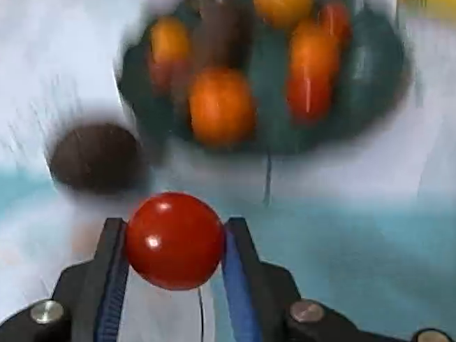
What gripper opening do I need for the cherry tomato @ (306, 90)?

approx. 1.3 inches

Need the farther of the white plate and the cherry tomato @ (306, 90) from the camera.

the cherry tomato

